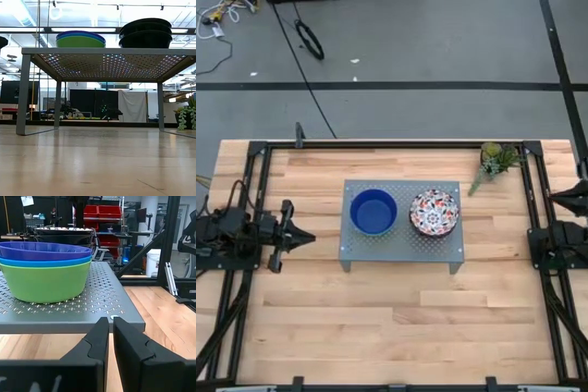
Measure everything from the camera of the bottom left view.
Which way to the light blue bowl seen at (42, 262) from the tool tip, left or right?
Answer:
To center on the light blue bowl seen at (42, 262), the arm must translate left.
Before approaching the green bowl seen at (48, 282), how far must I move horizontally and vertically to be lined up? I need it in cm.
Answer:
To point right at the green bowl seen at (48, 282), I need to shift 6 cm left and 0 cm up.
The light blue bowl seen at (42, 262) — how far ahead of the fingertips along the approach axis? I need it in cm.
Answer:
To be level with the light blue bowl seen at (42, 262), the gripper must still advance 8 cm.
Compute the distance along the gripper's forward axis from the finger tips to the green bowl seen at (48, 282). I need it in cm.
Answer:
In the pointing direction, the distance still to close between the jaws and the green bowl seen at (48, 282) is 9 cm.
